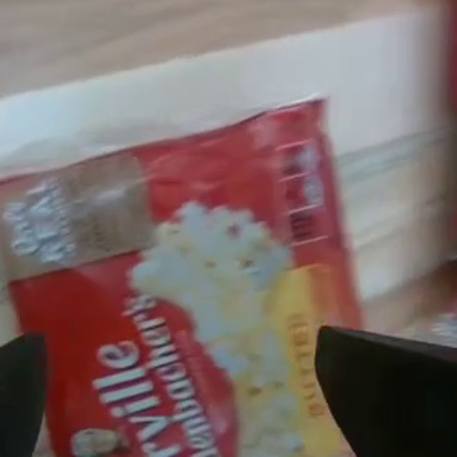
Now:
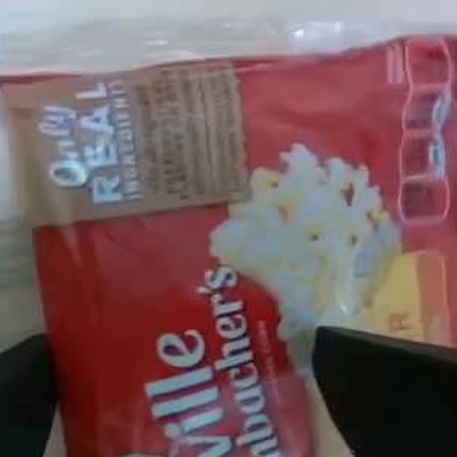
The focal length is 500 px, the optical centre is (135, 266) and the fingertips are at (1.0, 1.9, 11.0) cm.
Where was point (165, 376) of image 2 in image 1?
[108, 375]
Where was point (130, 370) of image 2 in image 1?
[80, 372]
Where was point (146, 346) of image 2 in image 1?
[91, 355]
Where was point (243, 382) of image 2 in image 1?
[172, 376]
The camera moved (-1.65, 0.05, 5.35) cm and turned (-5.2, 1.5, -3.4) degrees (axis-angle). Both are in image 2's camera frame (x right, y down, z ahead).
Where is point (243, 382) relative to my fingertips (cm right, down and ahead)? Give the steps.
Match in image 1: (172, 376)
Lens distortion: small
With the camera's turn undone = (172, 376) rotated by (5.2, -1.5, 3.4) degrees = (153, 331)
Shift in x = 153 − 243 = -90 px
Pixels from centre = 153 − 135 = 18 px
Depth = (focal length × move right − pixels from centre × move ahead) ÷ shift = (500 × (-1.65) − 18 × 5.35) ÷ (-90) = (-825 − 96.3) ÷ (-90) = -921.3 ÷ (-90) = 10.2 cm
Right of the camera = (x − centre x) × depth ÷ focal length = (243 − 135) × 10.2 ÷ 500 = 2.2 cm
Down from the camera = (y − centre y) × depth ÷ focal length = (382 − 266) × 10.2 ÷ 500 = 2.4 cm
From the fingertips = (right, down, depth) − fingertips = (2.2, 2.4, 10.2) − (1.0, 1.9, 11.0) = (1.2, 0.5, -0.8) cm
Between the fingers? yes
